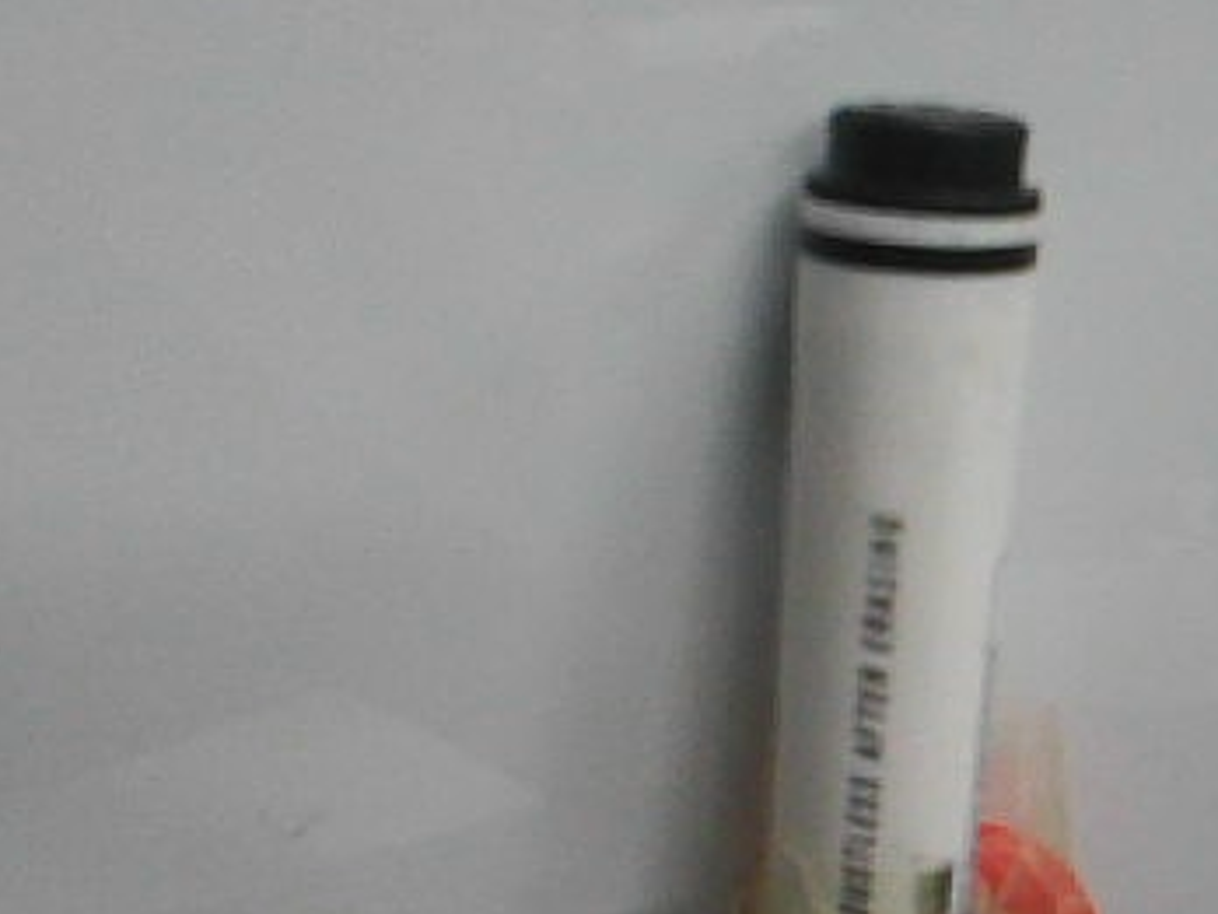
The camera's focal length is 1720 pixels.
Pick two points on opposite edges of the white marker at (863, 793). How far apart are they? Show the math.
Real size ≈ 1.2 cm
Edge pixels: (775, 786), (971, 802)
Size in pixels = √((971 - 775)² + (802 - 786)²) = 197 px
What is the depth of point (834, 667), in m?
0.098
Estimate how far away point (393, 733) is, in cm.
11.4
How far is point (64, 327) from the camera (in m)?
0.095
